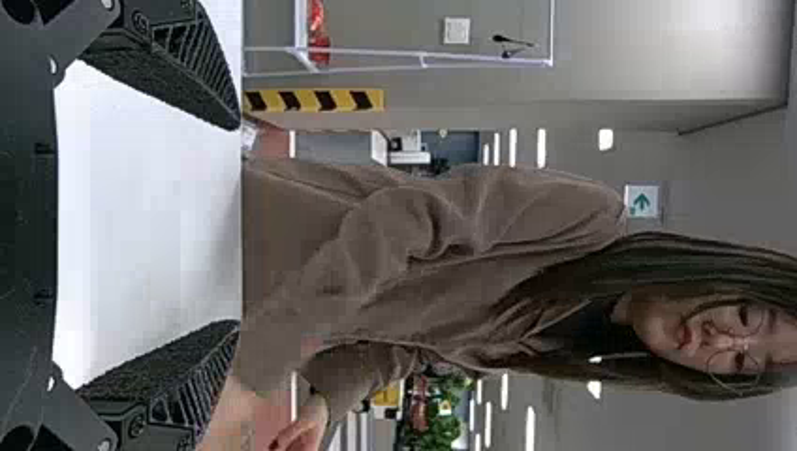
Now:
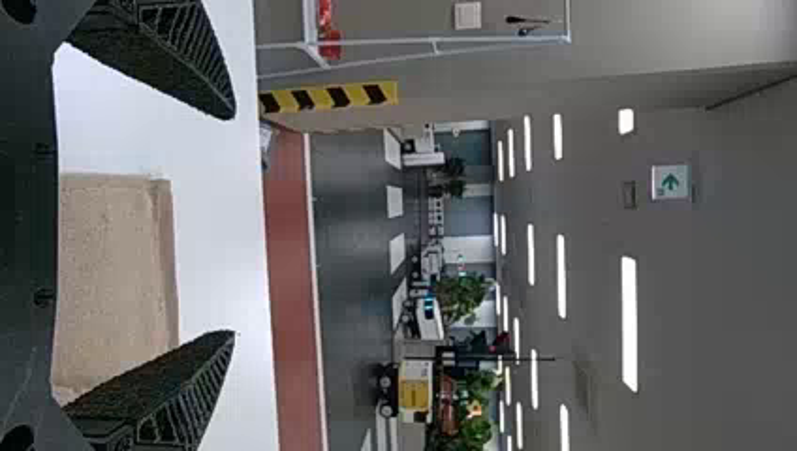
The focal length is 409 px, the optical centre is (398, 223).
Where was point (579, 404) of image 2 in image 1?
[546, 407]
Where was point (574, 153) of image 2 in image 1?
[556, 163]
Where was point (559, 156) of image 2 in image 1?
[542, 165]
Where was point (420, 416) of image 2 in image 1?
[390, 412]
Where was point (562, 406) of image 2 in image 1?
[530, 408]
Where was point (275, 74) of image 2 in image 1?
[263, 74]
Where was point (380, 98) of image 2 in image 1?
[367, 105]
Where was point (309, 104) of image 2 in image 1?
[296, 105]
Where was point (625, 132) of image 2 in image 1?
[604, 149]
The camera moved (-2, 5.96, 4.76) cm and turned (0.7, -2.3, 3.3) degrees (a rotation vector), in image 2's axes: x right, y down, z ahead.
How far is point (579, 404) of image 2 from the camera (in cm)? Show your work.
In image 1: (546, 407)
Lens distortion: small
With the camera's turn undone = (546, 407) rotated by (-0.7, 2.3, -3.3) degrees = (577, 407)
Disparity in y = 407 - 404 = 3 px, too small to triangulate
Depth ≈ 551.8 cm
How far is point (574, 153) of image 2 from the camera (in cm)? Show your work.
In image 1: (556, 163)
Lens distortion: small
With the camera's turn undone = (556, 163) rotated by (-0.7, 2.3, -3.3) degrees = (571, 158)
Disparity in y = 158 - 153 = 5 px, too small to triangulate
Depth ≈ 546.5 cm
